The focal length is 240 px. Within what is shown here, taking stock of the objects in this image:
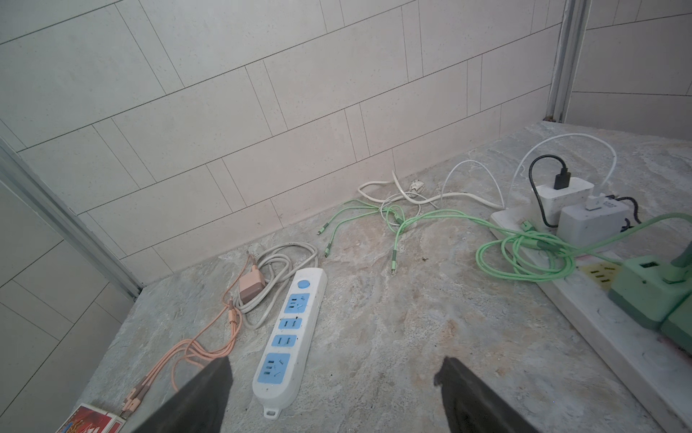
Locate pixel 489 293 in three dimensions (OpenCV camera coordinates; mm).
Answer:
(195, 79, 307)

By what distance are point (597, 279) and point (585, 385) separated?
12.2 cm

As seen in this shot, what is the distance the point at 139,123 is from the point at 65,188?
0.667 feet

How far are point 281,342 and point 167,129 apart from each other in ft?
1.496

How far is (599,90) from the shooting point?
1.825 feet

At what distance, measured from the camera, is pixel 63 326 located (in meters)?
0.440

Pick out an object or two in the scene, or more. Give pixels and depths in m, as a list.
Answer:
- pink adapter (251,286): 0.417 m
- marble table (393,337): 0.301 m
- blue-socket power strip (287,337): 0.313 m

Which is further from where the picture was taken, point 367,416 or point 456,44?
point 456,44

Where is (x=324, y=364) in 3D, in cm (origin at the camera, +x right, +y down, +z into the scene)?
(-1.5, 16.1, 30.1)

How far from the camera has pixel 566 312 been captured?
0.261 metres

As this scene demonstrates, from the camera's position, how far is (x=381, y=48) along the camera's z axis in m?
0.507

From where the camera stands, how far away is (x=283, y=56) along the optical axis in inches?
18.78

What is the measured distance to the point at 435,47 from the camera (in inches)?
20.79

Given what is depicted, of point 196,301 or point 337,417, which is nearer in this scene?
point 337,417

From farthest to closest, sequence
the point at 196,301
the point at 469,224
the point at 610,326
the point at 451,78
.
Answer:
the point at 451,78, the point at 196,301, the point at 469,224, the point at 610,326

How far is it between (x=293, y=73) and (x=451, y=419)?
1.824 ft

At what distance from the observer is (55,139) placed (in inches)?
17.98

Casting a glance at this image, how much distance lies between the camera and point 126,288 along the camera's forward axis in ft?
1.884
